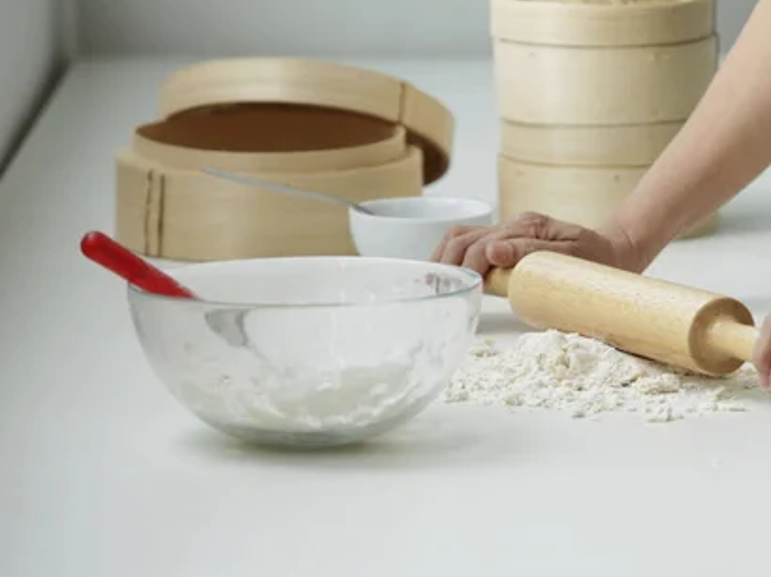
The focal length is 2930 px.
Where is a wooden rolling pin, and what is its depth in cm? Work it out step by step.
Location: (629, 312)
Opposite edges: (487, 275), (753, 344)
Span in pixels = √((753 − 487)² + (344 − 275)²) = 275 px
True span ≈ 20.3 cm
Distance from the camera = focal length × true span / span in pixels = 2930 × 20.3 / 275 = 216.3 cm
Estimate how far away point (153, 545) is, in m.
1.83
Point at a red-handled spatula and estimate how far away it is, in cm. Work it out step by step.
Location: (160, 284)
Opposite edges: (83, 237), (260, 354)
Span in pixels = √((260 − 83)² + (354 − 237)²) = 212 px
True span ≈ 14.2 cm
Distance from the camera = focal length × true span / span in pixels = 2930 × 14.2 / 212 = 196.3 cm
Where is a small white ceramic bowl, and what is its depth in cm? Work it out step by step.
Location: (412, 224)
Opposite edges: (352, 235), (491, 209)
Span in pixels = √((491 − 352)² + (235 − 209)²) = 141 px
True span ≈ 12.1 cm
Distance from the camera = focal length × true span / span in pixels = 2930 × 12.1 / 141 = 251.4 cm
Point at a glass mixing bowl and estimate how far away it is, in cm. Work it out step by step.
Location: (309, 344)
Opposite edges: (147, 352), (474, 329)
Span in pixels = √((474 − 147)² + (352 − 329)²) = 328 px
True span ≈ 22.2 cm
Distance from the camera = focal length × true span / span in pixels = 2930 × 22.2 / 328 = 198.3 cm
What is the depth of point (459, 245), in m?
2.40
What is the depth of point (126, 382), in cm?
219.1
